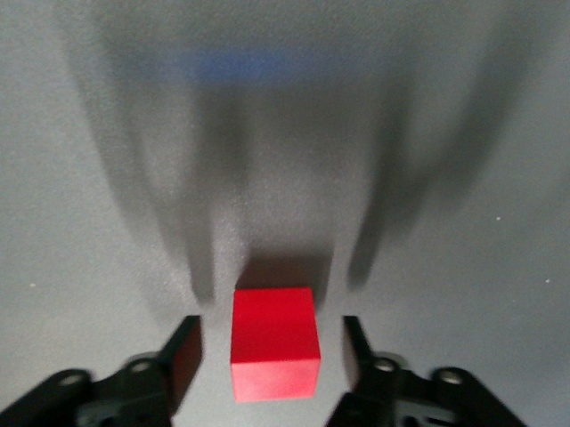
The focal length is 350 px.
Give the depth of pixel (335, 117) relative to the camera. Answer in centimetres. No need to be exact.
11

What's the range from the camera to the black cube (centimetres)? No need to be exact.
black cube not visible

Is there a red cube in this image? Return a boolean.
true

